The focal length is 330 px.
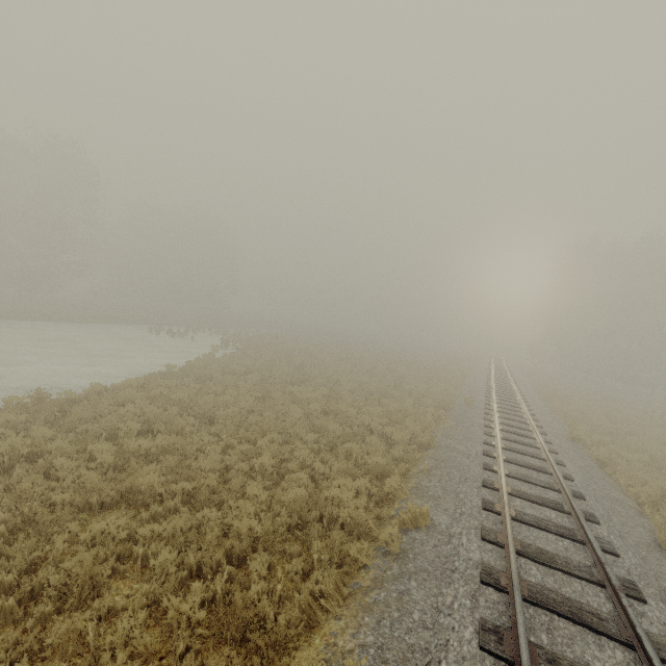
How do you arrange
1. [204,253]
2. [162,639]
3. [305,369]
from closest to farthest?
1. [162,639]
2. [305,369]
3. [204,253]

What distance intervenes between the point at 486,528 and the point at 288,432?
6282 mm

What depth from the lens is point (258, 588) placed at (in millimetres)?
5008

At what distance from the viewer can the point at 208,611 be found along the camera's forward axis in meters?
4.90

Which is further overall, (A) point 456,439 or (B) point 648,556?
(A) point 456,439

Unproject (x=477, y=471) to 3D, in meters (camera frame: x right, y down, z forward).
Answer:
(4.13, 3.98, 9.54)

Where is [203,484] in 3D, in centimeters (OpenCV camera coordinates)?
(-301, 351, 773)

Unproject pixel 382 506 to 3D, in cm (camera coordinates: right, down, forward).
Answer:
(122, 426, 820)

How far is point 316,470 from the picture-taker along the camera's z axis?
8.81 m

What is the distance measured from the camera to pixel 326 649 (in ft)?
14.1

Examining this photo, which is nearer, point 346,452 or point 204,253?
point 346,452

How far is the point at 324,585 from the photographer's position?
5250mm

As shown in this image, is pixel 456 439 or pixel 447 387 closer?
pixel 456 439

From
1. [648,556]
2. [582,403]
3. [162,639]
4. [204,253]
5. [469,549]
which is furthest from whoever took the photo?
[204,253]

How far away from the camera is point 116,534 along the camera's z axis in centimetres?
543

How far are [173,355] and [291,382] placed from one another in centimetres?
1027

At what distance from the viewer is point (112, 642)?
13.5 feet

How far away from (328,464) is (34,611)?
6.52 m

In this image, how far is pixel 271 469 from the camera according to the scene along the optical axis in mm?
8336

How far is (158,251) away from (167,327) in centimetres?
2486

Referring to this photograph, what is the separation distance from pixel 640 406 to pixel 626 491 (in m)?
23.6
